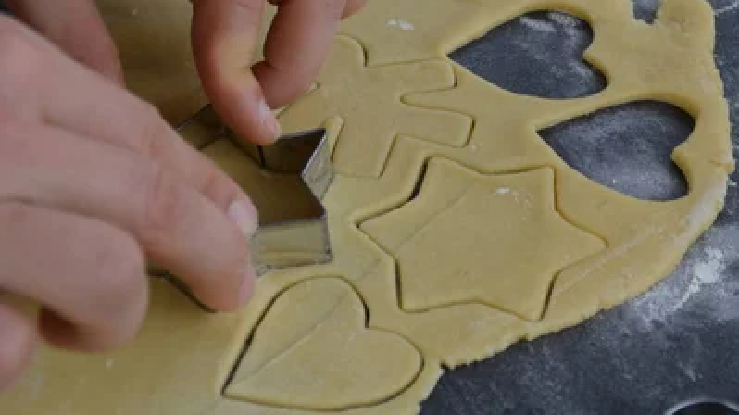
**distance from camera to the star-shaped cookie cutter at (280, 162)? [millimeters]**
574 millimetres from the camera.

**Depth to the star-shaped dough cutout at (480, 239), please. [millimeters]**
Close to 562 millimetres.

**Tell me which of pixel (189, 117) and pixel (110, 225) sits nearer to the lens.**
That would be pixel (110, 225).

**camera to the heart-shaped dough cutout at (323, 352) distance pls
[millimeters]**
529 millimetres.

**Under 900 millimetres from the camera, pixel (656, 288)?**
Yep.

